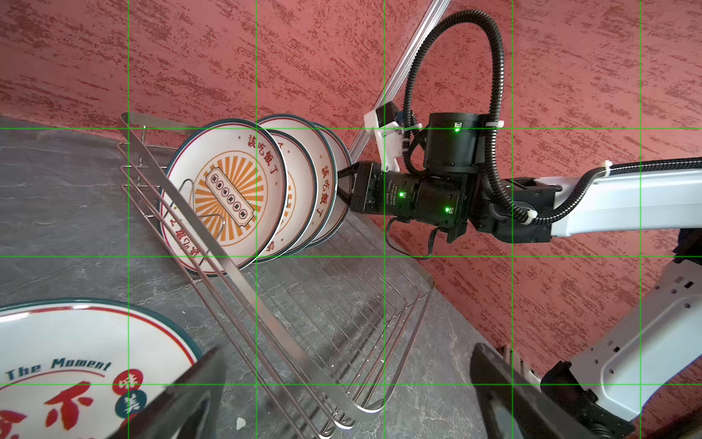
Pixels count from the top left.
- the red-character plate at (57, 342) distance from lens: 0.190 m.
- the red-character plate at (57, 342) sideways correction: Left by 0.223 m.
